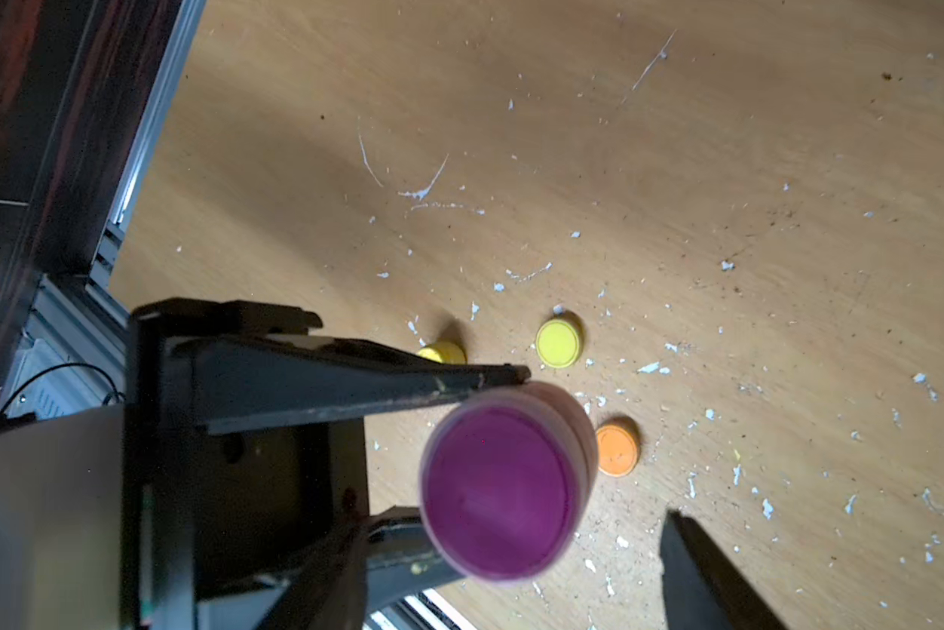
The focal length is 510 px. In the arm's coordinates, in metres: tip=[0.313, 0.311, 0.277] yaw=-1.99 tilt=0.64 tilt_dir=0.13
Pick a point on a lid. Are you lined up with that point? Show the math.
Lid: pixel (500, 490)
Spot straight below the gripper: (504, 548)
Error right in the picture ≈ 0.000 m
Error up in the picture ≈ 0.011 m
Picture right, in the arm's axes = (cos(yaw), sin(yaw)) = (cos(-1.99), sin(-1.99)) = (-0.407, -0.913)
Picture up, in the arm's axes = (-sin(yaw), cos(yaw)) = (0.913, -0.407)
Move = error right · picture right + error up · picture up = 0.000 · (-0.407, -0.913) + 0.011 · (0.913, -0.407) = (0.010, -0.004) m
Goal = tip + move = (0.313, 0.311) + (0.010, -0.004) = (0.323, 0.307) m
Distance to move = √(0.010² + (-0.004)²) = 0.011 m
Lined up (within 0.02 m)? 0.011 < 0.02, so yes
